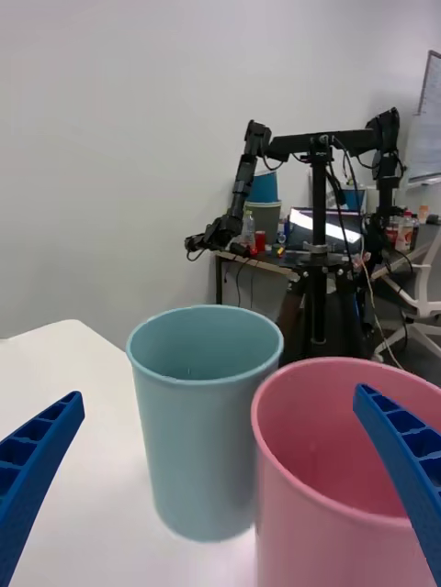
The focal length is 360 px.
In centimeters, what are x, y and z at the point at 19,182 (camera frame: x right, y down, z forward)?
(-69.1, -40.1, 124.7)

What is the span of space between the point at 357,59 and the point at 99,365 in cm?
279.8

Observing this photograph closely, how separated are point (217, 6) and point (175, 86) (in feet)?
1.43

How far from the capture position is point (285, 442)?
0.35 m

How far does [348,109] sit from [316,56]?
1.749 ft

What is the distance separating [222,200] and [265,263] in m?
0.47

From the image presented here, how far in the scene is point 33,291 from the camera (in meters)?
1.37

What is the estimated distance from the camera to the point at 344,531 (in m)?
0.20

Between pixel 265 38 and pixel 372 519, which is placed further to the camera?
pixel 265 38

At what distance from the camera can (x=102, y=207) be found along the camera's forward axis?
4.849ft

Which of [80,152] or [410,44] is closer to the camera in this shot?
[80,152]

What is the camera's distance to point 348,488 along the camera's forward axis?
37.2cm

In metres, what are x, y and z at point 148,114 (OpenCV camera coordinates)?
(-0.292, -0.773, 1.513)

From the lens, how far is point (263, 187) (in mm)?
1870

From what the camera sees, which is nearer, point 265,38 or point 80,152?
point 80,152

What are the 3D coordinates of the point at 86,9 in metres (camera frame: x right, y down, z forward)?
(-0.460, -1.013, 1.253)

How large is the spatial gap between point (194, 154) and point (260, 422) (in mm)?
1639

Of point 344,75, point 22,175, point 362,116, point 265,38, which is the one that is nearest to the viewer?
point 22,175

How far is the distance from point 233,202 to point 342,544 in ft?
2.33

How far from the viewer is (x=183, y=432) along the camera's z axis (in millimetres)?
337

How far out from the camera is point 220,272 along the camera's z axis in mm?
2031

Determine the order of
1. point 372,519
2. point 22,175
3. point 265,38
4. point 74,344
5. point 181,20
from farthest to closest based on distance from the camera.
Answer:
1. point 265,38
2. point 181,20
3. point 22,175
4. point 74,344
5. point 372,519

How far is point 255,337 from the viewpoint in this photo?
0.43m
